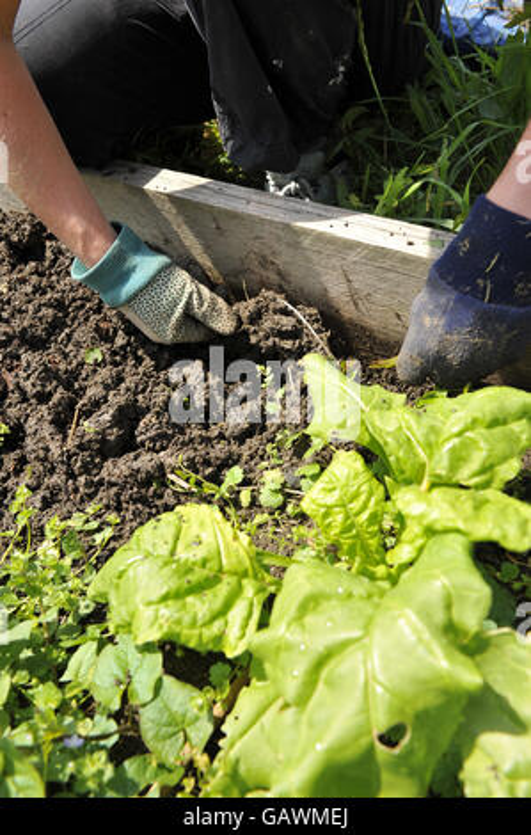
Measured from the camera, the closer of the chard leaf at 356,681 and the gardening glove at 155,294 is the chard leaf.
The picture puts the point at 309,304 at a depth of 108.6cm.
Weighing the point at 137,660 against the point at 324,91 for camera distance, the nearer is the point at 137,660.
Seen from the camera, the point at 107,166 lies at a depth of 116.1cm.
